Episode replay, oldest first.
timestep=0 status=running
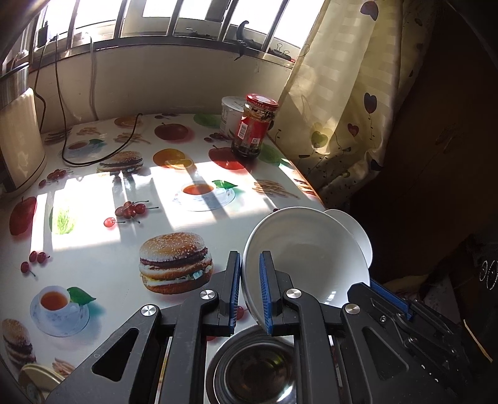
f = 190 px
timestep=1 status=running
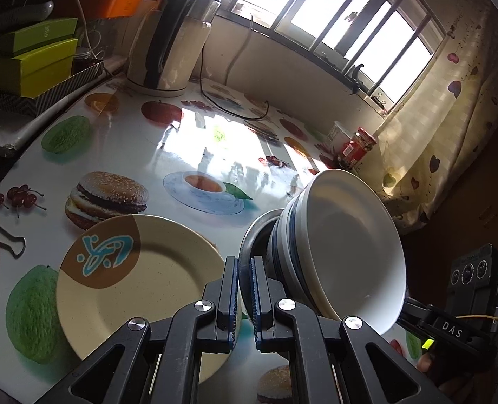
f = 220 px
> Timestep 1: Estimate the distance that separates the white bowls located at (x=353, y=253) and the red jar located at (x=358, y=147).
Going straight from the white bowls located at (x=353, y=253) to the red jar located at (x=358, y=147) covers 455mm.
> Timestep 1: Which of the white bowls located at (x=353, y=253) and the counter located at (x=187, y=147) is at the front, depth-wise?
Comparing how far the white bowls located at (x=353, y=253) and the counter located at (x=187, y=147) are from the camera, the nearer is the white bowls.
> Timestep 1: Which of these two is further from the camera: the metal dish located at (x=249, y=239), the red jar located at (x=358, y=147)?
Comparing the metal dish located at (x=249, y=239) with the red jar located at (x=358, y=147), the object at greater depth is the red jar.
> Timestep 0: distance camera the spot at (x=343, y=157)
The spot at (x=343, y=157) sits 552mm from the camera.
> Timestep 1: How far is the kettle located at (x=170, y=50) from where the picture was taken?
The kettle located at (x=170, y=50) has a depth from the camera of 303mm.
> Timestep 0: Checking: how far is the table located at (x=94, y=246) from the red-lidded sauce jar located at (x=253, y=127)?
The table located at (x=94, y=246) and the red-lidded sauce jar located at (x=253, y=127) are 337mm apart.
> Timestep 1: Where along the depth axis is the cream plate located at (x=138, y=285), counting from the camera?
The picture puts the cream plate located at (x=138, y=285) at a depth of 144mm.
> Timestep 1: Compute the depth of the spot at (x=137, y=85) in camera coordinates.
Looking through the camera, the spot at (x=137, y=85) is about 344mm away.
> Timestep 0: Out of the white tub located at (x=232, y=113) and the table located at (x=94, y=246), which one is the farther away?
Of the white tub located at (x=232, y=113) and the table located at (x=94, y=246), the one farther from the camera is the white tub.
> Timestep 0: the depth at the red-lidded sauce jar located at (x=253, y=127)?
The red-lidded sauce jar located at (x=253, y=127) sits 346mm from the camera.
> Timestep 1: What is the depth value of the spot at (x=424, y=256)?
The spot at (x=424, y=256) has a depth from the camera of 807mm.
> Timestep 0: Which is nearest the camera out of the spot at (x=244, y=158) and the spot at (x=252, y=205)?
The nearer to the camera, of the spot at (x=244, y=158) and the spot at (x=252, y=205), is the spot at (x=252, y=205).
